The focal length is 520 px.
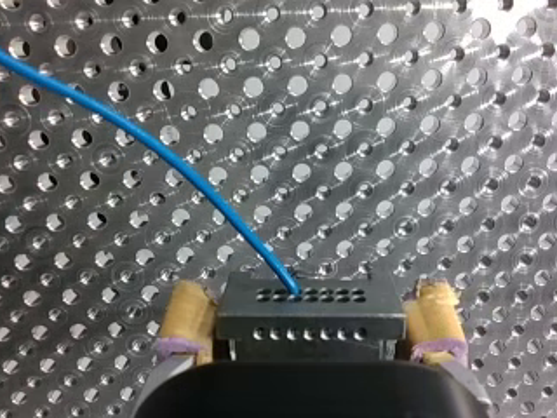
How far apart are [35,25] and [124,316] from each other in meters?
0.143

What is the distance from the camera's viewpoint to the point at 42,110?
0.809 feet

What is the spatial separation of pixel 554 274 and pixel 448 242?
0.197ft

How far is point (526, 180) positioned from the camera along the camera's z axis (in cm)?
25.3

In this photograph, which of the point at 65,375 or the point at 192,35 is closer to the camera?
the point at 192,35

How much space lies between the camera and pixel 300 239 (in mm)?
261

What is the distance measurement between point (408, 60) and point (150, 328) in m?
0.185

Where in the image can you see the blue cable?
[155,143]

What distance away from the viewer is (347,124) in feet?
0.802

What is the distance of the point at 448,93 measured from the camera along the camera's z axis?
0.792ft

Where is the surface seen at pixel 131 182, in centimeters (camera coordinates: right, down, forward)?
(-7.1, -1.3, 25.7)

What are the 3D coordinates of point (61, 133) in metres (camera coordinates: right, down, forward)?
(-0.100, -0.035, 0.250)

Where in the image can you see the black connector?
[310,317]

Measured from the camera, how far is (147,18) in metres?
0.234

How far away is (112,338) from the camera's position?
0.917ft

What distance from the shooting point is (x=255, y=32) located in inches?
9.18

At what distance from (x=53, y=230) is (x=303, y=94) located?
0.455ft
